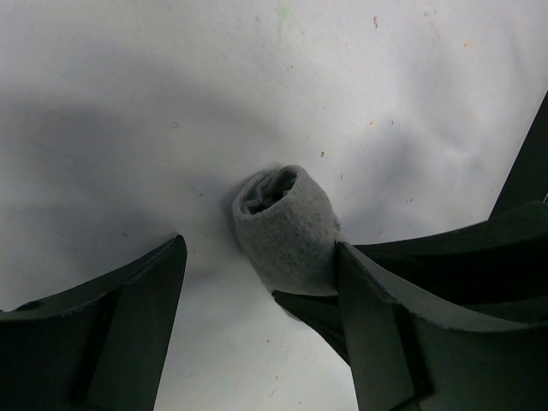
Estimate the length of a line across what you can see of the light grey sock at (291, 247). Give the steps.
True size ~ 6.0 cm
Edges: (277, 169), (299, 293)
Apparent size = sqrt((299 - 277)**2 + (293 - 169)**2) = 126 px
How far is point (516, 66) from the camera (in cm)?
30.9
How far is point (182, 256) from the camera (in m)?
0.145
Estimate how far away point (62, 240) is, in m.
0.120
